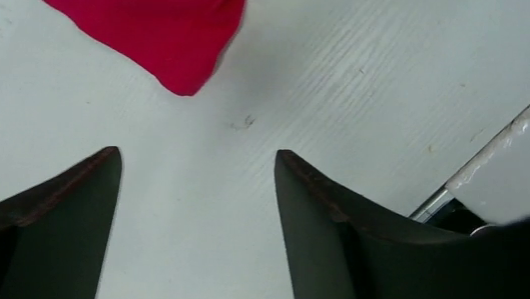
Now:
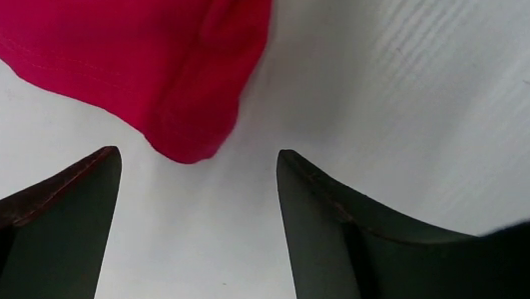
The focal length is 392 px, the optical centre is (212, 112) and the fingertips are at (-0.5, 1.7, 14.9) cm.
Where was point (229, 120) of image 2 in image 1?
[209, 69]
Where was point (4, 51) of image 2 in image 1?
[75, 11]
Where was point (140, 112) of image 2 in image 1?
[154, 61]
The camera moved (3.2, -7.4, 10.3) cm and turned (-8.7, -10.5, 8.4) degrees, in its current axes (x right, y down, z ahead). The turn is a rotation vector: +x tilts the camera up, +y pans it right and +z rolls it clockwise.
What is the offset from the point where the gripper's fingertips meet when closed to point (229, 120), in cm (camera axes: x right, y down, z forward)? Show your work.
Match in image 1: (209, 69)
Lens distortion: small
Corrected for the turn = (209, 69) rotated by (8.7, 10.5, -8.4) degrees = (271, 2)
Shift in y = 2 - 120 = -118 px
Pixels from centre = 2 - 112 = -110 px
Depth = (focal length · move down - pixels from centre · move ahead) / shift = (392 · (-7.4) - (-110) · 10.3) / (-118) = (-2900.8 - (-1133)) / (-118) = -1767.8 / (-118) = 15.0 cm
Right of the camera = (x - centre x) · depth / focal length = (229 - 212) · 15.0 / 392 = 0.7 cm
Down from the camera = (y - centre y) · depth / focal length = (120 - 112) · 15.0 / 392 = 0.3 cm
Offset = (right, down, depth) - fingertips = (0.7, 0.3, 15.0) - (-0.5, 1.7, 14.9) = (1.2, -1.4, 0.1) cm
Between the fingers? maybe
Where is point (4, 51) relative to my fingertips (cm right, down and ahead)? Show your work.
Match in image 1: (75, 11)
Lens distortion: small
Corrected for the turn = (75, 11) rotated by (8.7, 10.5, -8.4) degrees = (130, -32)
Shift in x = 130 - 4 = 126 px
Pixels from centre = 130 - 212 = -82 px
Depth = (focal length · move right - pixels from centre · move ahead) / shift = (392 · 3.2 - (-82) · 10.3) / 126 = (1254.4 - (-844.6)) / 126 = 2099 / 126 = 16.7 cm
Right of the camera = (x - centre x) · depth / focal length = (4 - 212) · 16.7 / 392 = -8.9 cm
Down from the camera = (y - centre y) · depth / focal length = (51 - 112) · 16.7 / 392 = -2.6 cm
Offset = (right, down, depth) - fingertips = (-8.9, -2.6, 16.7) - (-0.5, 1.7, 14.9) = (-8.4, -4.3, 1.8) cm
Between the fingers? no
